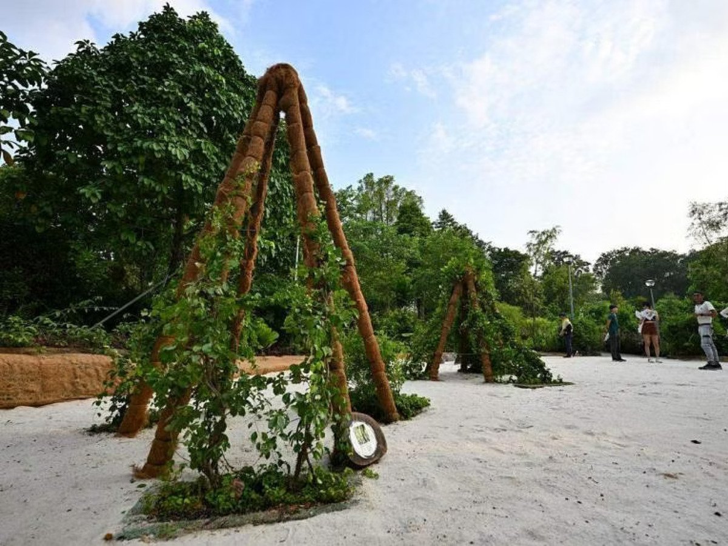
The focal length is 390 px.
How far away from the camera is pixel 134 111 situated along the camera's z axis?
6.27 metres

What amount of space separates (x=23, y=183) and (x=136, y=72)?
274cm

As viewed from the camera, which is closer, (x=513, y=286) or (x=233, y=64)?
(x=233, y=64)

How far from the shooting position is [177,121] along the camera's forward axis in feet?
22.3

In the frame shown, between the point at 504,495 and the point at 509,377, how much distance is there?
549 cm

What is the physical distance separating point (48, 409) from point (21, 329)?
1048 millimetres

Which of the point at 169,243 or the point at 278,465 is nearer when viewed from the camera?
the point at 278,465

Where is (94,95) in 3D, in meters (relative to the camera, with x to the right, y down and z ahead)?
(-4.45, -2.93, 6.39)

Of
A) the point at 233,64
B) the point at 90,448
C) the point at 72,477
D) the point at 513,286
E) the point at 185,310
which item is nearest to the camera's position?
the point at 185,310

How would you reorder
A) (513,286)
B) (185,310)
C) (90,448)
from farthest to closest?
(513,286), (90,448), (185,310)

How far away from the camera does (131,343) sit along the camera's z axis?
10.7ft

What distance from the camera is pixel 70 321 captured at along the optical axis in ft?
25.2

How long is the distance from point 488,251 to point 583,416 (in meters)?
42.5

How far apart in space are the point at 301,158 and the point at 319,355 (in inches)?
76.9

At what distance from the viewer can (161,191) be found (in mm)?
6590

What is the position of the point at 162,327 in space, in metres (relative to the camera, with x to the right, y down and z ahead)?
(-1.40, 0.38, 2.69)

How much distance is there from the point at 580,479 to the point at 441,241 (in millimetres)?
23050

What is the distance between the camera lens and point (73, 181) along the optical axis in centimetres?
682

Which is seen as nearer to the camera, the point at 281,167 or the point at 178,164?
the point at 178,164

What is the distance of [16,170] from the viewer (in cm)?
962

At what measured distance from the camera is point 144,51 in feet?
23.1

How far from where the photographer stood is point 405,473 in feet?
8.70

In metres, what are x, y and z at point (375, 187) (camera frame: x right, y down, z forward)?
(1.02, -7.84, 35.34)
